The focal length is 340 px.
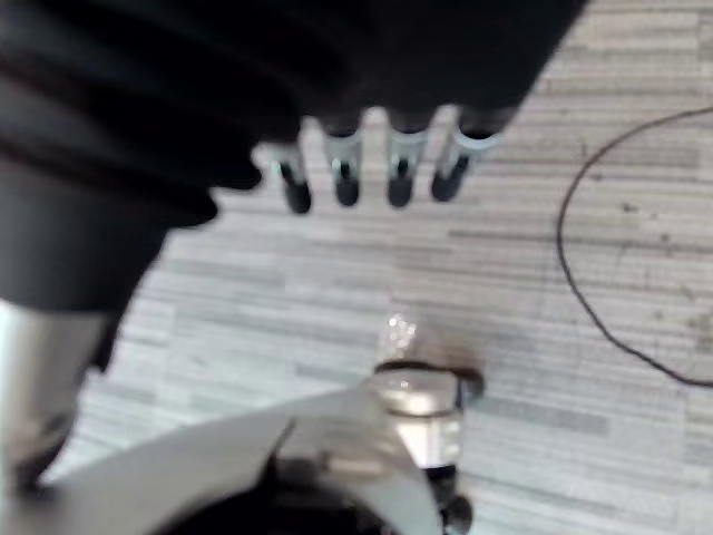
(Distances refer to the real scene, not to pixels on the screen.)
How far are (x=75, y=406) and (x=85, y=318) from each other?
0.06 metres

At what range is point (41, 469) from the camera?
6.11 inches

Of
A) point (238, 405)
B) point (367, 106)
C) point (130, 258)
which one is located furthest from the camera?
point (238, 405)

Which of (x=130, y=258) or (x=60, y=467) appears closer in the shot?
(x=130, y=258)

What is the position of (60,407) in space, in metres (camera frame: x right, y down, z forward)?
(-0.126, 0.056, 0.147)

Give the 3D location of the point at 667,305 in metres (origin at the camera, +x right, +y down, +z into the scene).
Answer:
(0.508, 0.041, 0.529)

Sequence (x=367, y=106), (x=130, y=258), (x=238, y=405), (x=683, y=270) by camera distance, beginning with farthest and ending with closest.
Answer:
(x=238, y=405) > (x=683, y=270) > (x=130, y=258) > (x=367, y=106)

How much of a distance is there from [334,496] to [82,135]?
0.18 metres

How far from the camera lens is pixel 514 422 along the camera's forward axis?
57.9 centimetres

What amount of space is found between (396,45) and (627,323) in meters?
0.67

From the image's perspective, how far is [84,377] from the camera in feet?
0.50

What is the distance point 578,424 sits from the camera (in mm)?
554

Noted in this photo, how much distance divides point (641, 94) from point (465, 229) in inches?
13.96

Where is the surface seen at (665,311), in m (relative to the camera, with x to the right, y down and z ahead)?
(0.505, 0.050, 0.530)

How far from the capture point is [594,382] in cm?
55.2

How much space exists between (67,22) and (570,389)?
694 mm

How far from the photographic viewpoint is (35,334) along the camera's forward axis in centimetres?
12.5

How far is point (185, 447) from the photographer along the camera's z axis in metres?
0.19

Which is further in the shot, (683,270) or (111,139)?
(683,270)

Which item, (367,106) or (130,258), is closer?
(367,106)

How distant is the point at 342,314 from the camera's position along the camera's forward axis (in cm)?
68.7

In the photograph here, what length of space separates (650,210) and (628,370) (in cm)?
26.2

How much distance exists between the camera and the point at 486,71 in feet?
0.23
